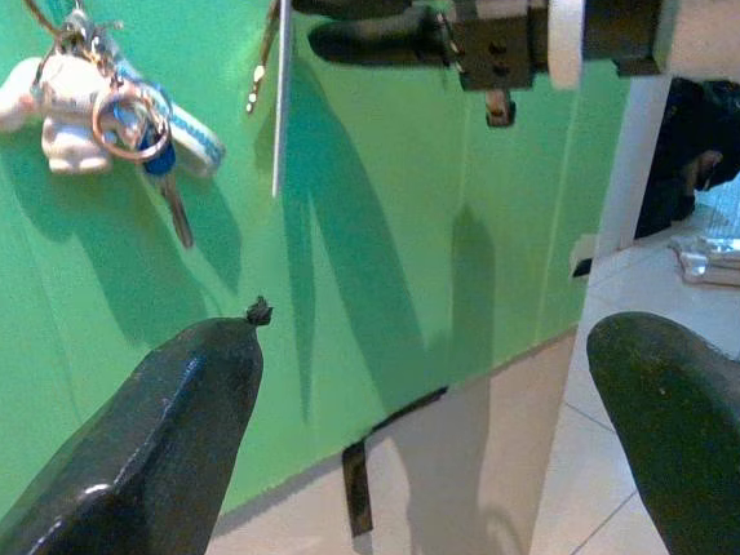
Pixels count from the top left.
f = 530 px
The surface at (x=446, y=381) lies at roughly 423 millimetres from the camera.
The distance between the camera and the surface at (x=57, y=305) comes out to 216 millimetres.
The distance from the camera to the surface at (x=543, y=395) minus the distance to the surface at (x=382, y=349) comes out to 205 millimetres.
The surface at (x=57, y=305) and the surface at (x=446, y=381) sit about 288 millimetres from each other.
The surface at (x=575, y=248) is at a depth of 472 millimetres.
